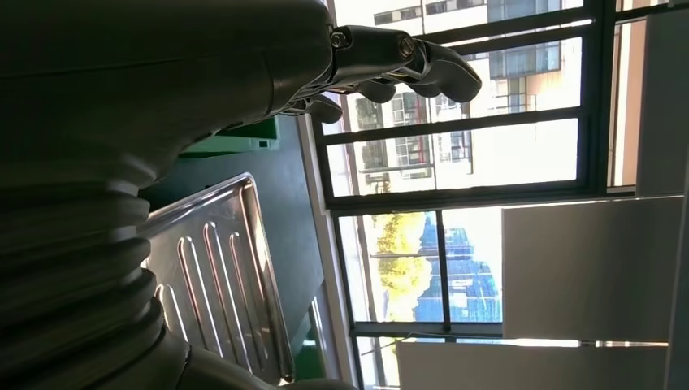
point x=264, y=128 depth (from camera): 44.3 centimeters.
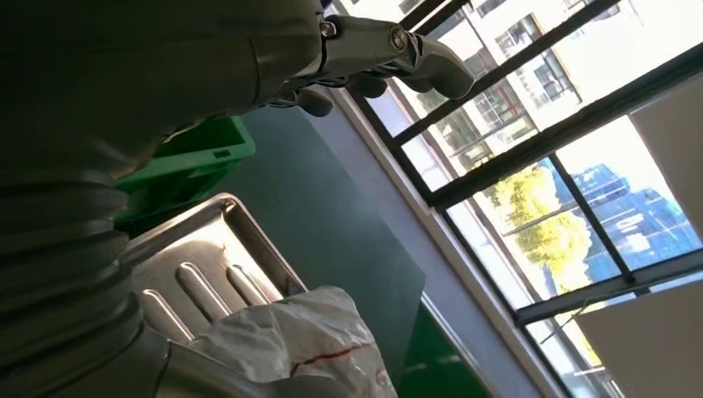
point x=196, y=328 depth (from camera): 27.1 centimeters.
